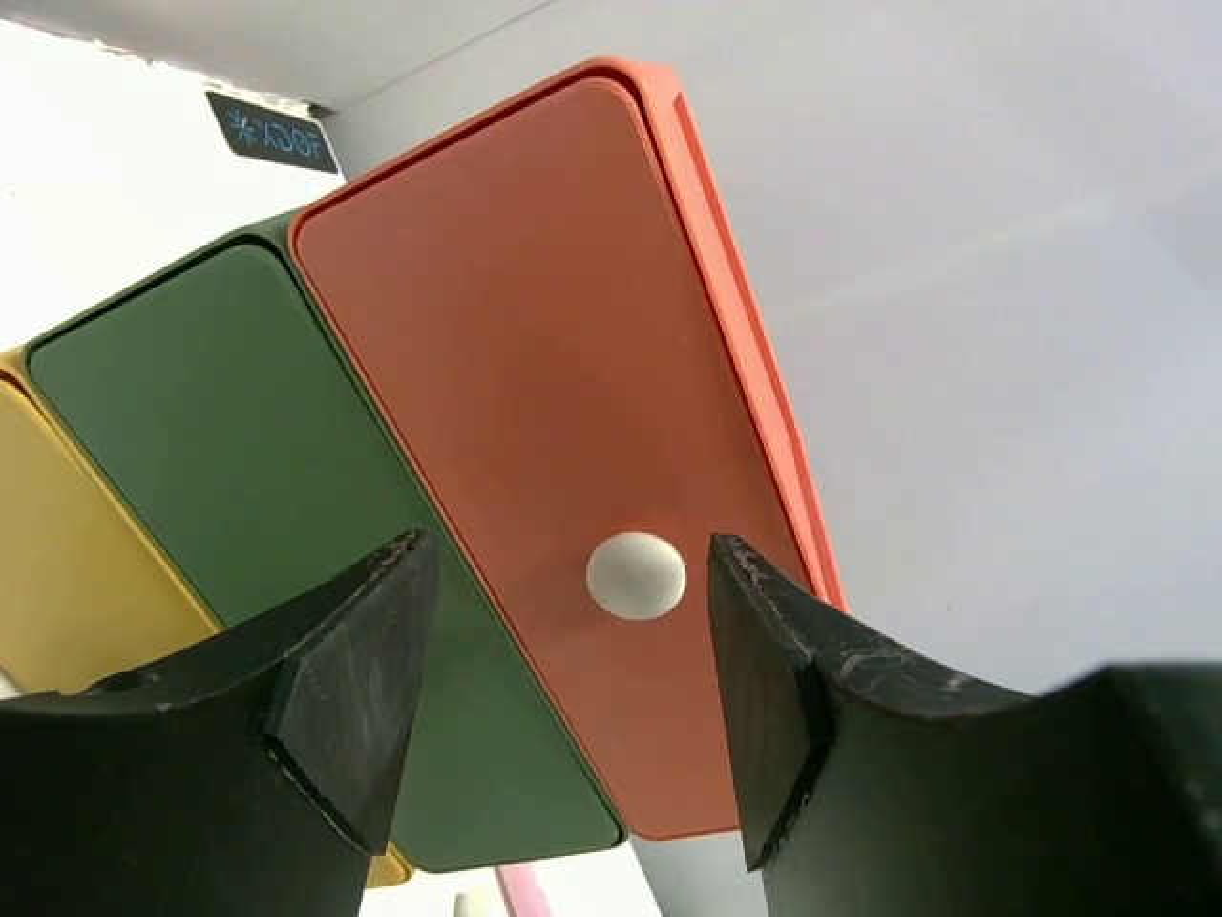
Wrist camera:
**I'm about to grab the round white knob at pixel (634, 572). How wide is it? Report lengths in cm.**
2.1 centimetres.

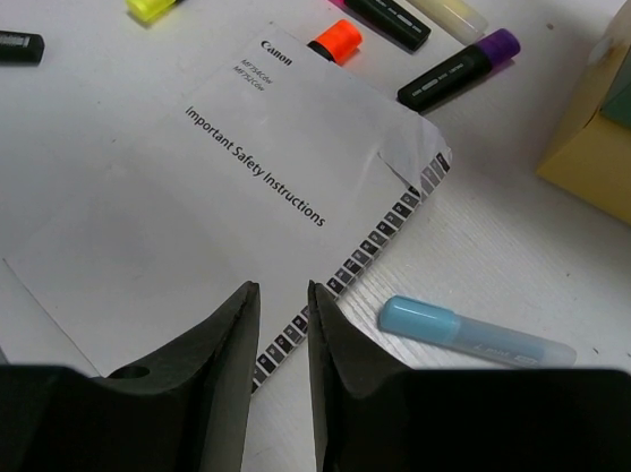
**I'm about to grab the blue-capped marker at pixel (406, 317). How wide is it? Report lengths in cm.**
2.1 centimetres.

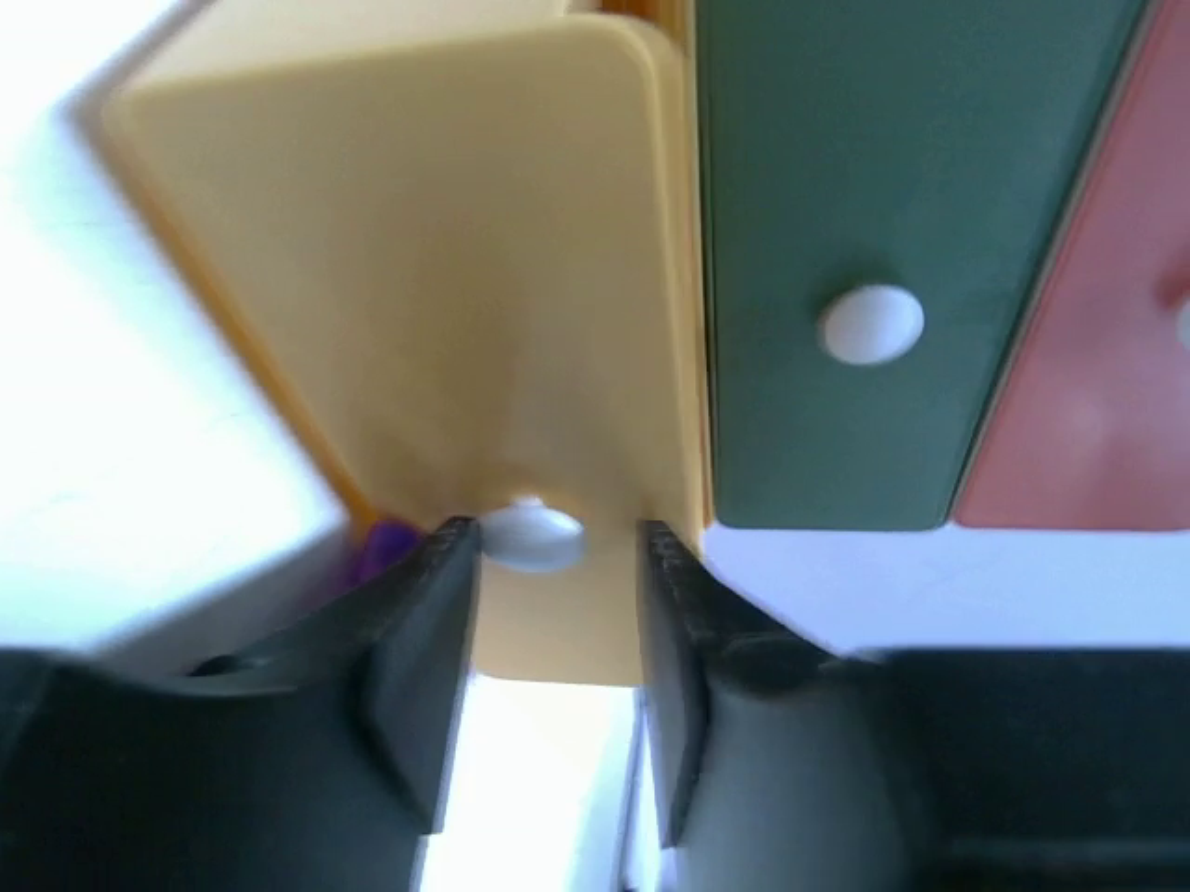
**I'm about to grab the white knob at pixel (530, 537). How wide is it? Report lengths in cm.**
2.1 centimetres.

